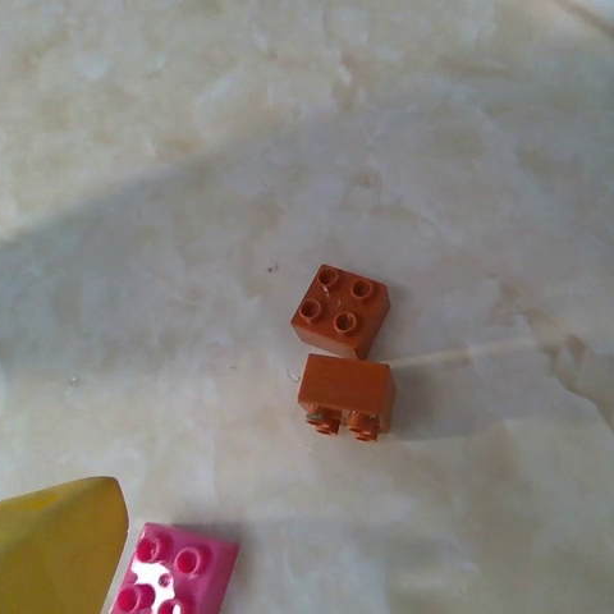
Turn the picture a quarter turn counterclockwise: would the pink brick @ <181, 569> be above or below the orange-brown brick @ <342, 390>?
Below.

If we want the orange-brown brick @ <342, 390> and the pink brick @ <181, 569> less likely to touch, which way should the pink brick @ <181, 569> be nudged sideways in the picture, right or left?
Left.

